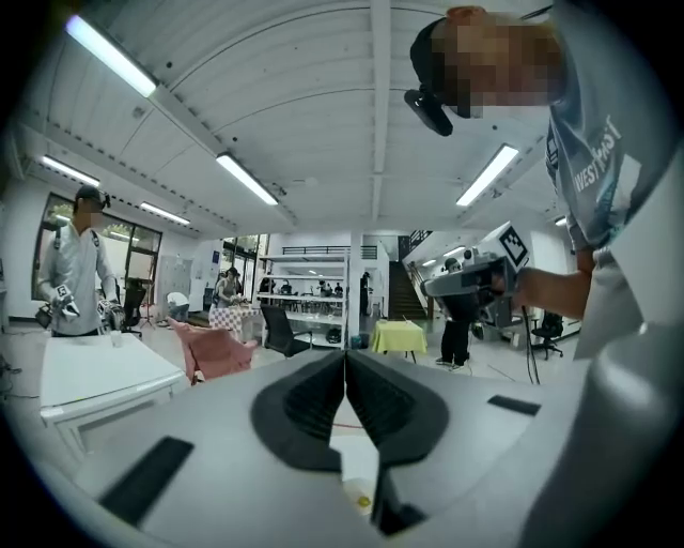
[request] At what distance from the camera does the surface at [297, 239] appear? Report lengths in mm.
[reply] It's roughly 5580 mm from the lens.
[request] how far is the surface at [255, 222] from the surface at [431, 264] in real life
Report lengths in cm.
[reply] It comes to 522.5 cm.
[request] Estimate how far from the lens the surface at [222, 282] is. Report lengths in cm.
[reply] Roughly 249.8 cm from the viewpoint.
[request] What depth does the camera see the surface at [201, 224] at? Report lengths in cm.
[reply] Depth: 325.8 cm.
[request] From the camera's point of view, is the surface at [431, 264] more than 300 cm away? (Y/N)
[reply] Y
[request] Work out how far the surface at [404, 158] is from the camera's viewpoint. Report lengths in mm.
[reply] Depth: 1746 mm.
